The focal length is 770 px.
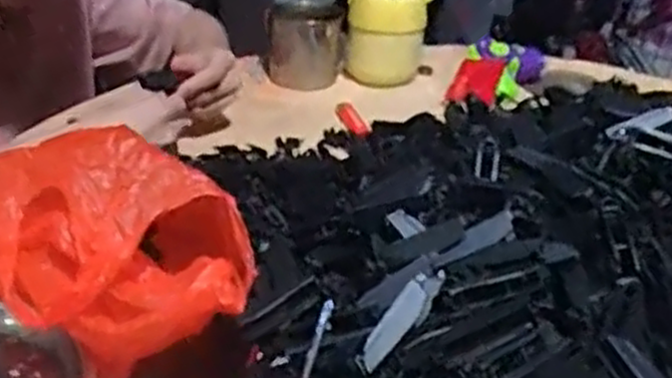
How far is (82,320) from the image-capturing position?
462 millimetres

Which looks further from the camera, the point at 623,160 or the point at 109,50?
the point at 109,50

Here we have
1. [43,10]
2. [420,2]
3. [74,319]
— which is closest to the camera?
[74,319]

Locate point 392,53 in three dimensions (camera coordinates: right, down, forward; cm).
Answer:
(7.3, -17.8, 104.8)

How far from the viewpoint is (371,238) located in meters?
0.603

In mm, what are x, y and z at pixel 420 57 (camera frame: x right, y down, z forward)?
(116, -182, 1104)

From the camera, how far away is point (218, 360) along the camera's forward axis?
0.520 meters

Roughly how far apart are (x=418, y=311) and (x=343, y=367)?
0.204 feet

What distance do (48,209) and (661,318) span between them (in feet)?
1.371

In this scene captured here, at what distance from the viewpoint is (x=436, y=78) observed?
1089 millimetres

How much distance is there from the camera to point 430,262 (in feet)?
1.773

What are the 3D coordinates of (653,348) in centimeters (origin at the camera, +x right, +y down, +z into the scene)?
(21.0, 10.7, 52.0)

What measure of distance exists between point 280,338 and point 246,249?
7.2 cm

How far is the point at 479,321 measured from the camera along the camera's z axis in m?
0.495

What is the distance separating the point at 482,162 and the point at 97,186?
0.382 m

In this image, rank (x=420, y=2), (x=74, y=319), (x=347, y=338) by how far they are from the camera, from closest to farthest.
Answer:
(x=74, y=319) → (x=347, y=338) → (x=420, y=2)

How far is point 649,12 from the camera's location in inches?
103.65

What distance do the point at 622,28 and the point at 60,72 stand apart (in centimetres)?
205.4

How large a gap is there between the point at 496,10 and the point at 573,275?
2.046 meters

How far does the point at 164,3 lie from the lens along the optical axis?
1.051 meters

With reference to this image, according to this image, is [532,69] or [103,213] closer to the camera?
[103,213]

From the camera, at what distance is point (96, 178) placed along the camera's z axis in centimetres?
50.1

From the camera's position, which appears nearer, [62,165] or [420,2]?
[62,165]
